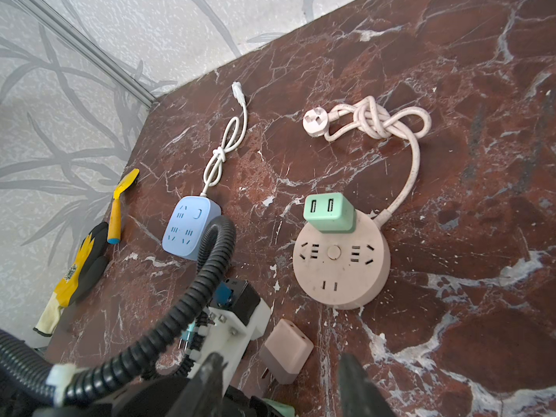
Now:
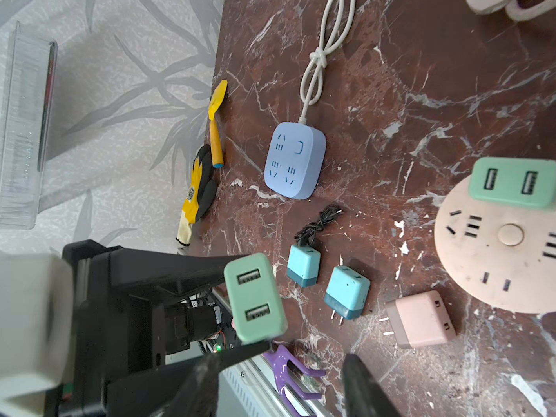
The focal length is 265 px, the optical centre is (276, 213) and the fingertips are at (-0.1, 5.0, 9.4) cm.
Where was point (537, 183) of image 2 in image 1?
[334, 205]
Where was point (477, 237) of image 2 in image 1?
[317, 258]
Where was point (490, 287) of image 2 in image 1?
[327, 290]
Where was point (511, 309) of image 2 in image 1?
[339, 303]
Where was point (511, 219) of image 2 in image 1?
[334, 242]
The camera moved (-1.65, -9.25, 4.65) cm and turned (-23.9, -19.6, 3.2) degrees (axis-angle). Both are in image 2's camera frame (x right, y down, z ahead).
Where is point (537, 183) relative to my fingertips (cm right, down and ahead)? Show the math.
Same point in image 1: (334, 205)
Lens distortion: small
With the camera's turn undone = (334, 205) rotated by (23.9, 19.6, -3.2) degrees = (453, 65)
Parallax in y = 65 − 183 = -118 px
Pixels from centre = 65 − 213 = -148 px
Depth = (focal length × move down − pixels from centre × move ahead) ÷ parallax = (265 × (-9.25) − (-148) × 4.65) ÷ (-118) = (-2451.25 − (-688.2)) ÷ (-118) = -1763.05 ÷ (-118) = 14.9 cm
Right of the camera = (x − centre x) × depth ÷ focal length = (537 − 276) × 14.9 ÷ 265 = 14.7 cm
Down from the camera = (y − centre y) × depth ÷ focal length = (183 − 213) × 14.9 ÷ 265 = -1.7 cm
From the fingertips = (right, down, depth) − fingertips = (14.7, -1.7, 14.9) − (-0.1, 5.0, 9.4) = (14.8, -6.7, 5.5) cm
If I closed now, would that point be between the fingertips? no
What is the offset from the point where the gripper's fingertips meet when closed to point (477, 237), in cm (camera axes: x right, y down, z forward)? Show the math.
Same point in image 1: (317, 258)
Lens distortion: small
With the camera's turn undone = (317, 258) rotated by (23.9, 19.6, -3.2) degrees = (422, 137)
Parallax in y = 137 − 237 = -100 px
Pixels from centre = 137 − 213 = -76 px
Depth = (focal length × move down − pixels from centre × move ahead) ÷ parallax = (265 × (-9.25) − (-76) × 4.65) ÷ (-100) = (-2451.25 − (-353.4)) ÷ (-100) = -2097.85 ÷ (-100) = 21.0 cm
Right of the camera = (x − centre x) × depth ÷ focal length = (477 − 276) × 21.0 ÷ 265 = 15.9 cm
Down from the camera = (y − centre y) × depth ÷ focal length = (237 − 213) × 21.0 ÷ 265 = 1.9 cm
From the fingertips = (right, down, depth) − fingertips = (15.9, 1.9, 21.0) − (-0.1, 5.0, 9.4) = (16.0, -3.1, 11.6) cm
If I closed now, would that point be between the fingertips? no
